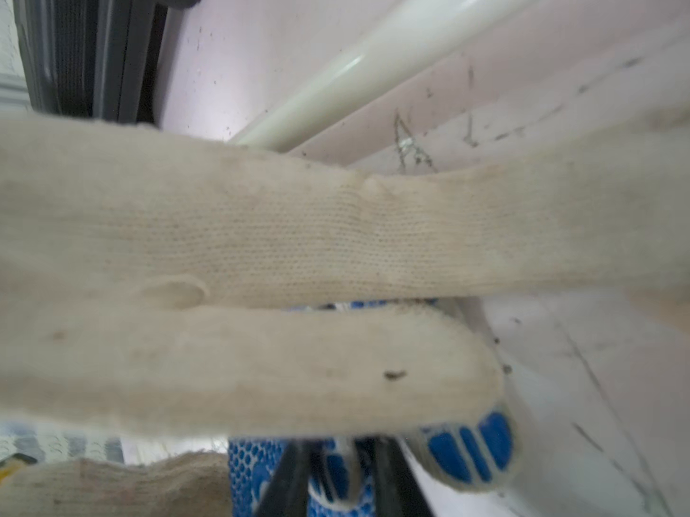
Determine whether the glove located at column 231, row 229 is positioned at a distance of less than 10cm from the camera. Yes.
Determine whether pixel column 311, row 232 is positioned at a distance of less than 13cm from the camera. Yes.
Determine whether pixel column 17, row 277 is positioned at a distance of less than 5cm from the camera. No.
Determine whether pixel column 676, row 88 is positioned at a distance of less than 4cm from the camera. No.
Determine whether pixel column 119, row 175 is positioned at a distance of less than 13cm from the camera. Yes.
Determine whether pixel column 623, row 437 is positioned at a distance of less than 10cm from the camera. Yes.
